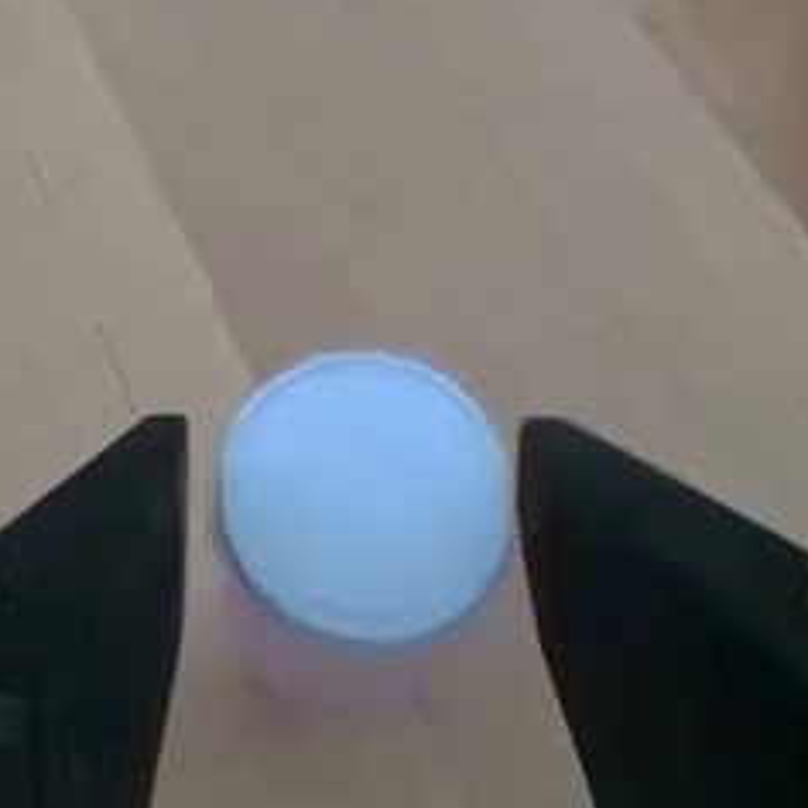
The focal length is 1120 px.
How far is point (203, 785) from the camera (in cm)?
14.3
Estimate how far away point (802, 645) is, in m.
0.065
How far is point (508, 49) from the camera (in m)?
0.200
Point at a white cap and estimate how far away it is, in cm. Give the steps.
Pixel: (361, 446)
Endpoints: (220, 498), (511, 498)
Apparent span = 511 - 220 = 291 px
True span ≈ 2.6 cm
Distance = focal length · true span / apparent span = 1120 · 2.6 / 291 = 10.0 cm
